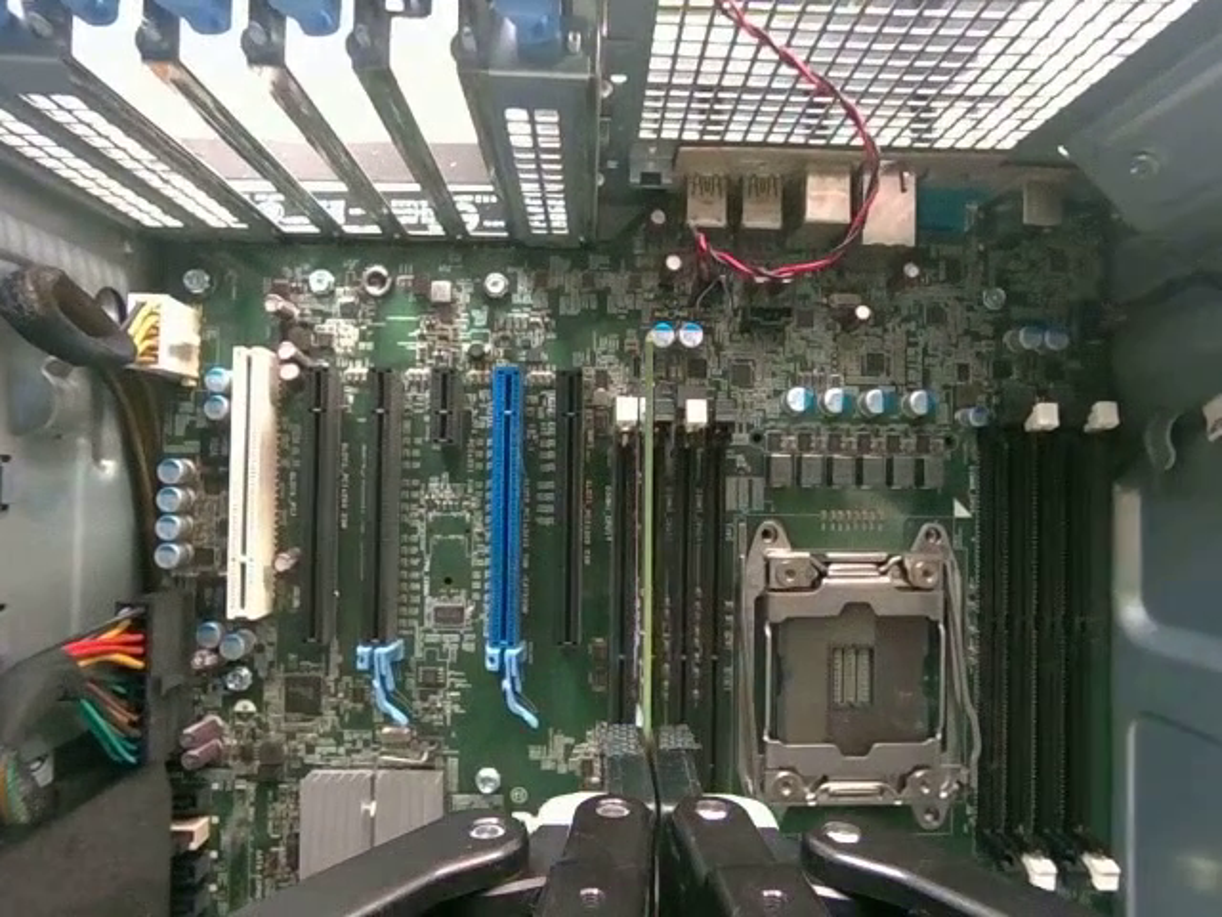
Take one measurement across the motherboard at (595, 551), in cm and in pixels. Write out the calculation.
Real span ≈ 29.6 cm
Endpoints: (181, 582), (1061, 517)
Span in pixels = sqrt((1061 - 181)^2 + (582 - 517)^2) = 882 px
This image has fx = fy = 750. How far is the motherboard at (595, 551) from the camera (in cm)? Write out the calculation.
Depth = focal length * real span / span in pixels = 750 * 29.6 / 882 = 25.2 cm
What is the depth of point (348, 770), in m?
0.24
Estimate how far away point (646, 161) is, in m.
0.23
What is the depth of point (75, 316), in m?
0.20
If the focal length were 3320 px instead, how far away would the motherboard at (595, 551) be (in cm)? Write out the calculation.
Depth = focal length * real span / span in pixels = 3320 * 29.6 / 882 = 111.4 cm
